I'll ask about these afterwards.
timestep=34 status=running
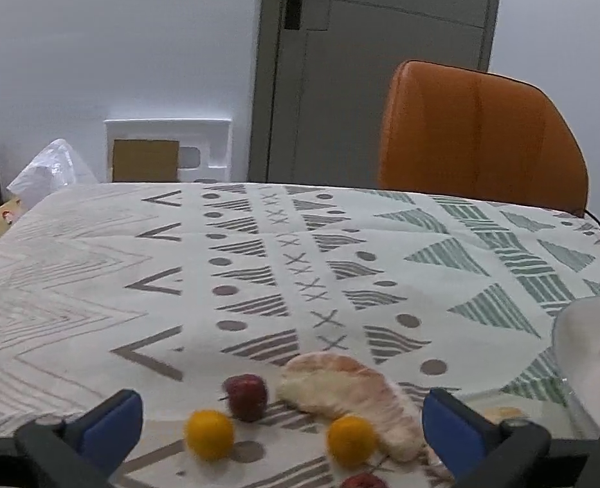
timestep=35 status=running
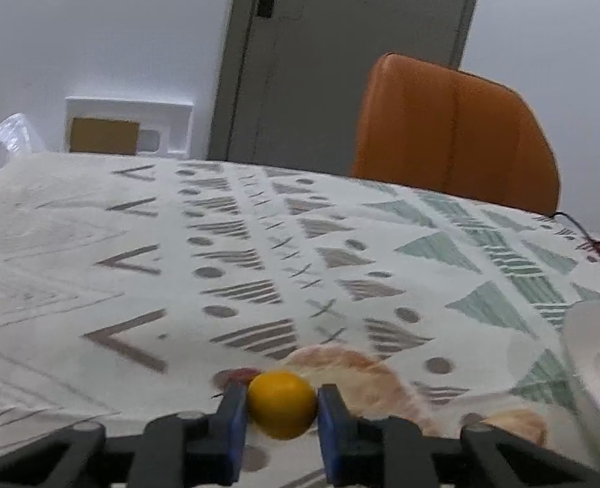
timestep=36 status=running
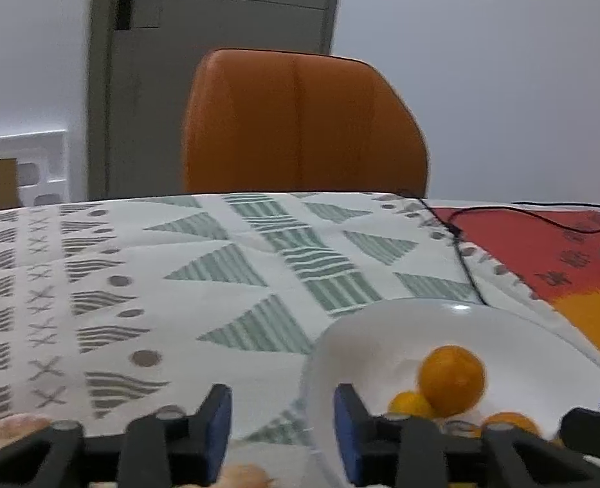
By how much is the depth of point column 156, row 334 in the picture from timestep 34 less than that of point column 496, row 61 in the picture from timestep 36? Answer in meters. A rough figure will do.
0.75 m
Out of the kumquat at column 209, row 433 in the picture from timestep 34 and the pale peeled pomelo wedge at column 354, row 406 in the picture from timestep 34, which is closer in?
the kumquat
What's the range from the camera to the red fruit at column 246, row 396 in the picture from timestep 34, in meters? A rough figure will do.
0.23 m
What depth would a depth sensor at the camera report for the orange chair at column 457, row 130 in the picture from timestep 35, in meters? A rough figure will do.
0.85 m
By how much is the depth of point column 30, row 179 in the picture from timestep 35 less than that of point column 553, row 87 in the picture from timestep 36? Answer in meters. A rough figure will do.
0.51 m
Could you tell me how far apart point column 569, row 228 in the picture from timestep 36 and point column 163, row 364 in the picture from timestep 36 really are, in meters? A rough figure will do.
0.63 m
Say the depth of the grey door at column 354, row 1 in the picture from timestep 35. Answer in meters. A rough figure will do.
1.54 m
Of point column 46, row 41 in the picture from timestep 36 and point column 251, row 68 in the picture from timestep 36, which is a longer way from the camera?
point column 46, row 41 in the picture from timestep 36
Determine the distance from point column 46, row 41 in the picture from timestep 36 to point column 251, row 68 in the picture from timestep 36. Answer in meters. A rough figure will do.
1.01 m
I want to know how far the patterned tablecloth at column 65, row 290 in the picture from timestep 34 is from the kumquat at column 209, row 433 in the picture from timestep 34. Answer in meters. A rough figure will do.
0.18 m
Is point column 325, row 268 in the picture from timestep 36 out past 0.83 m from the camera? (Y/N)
N
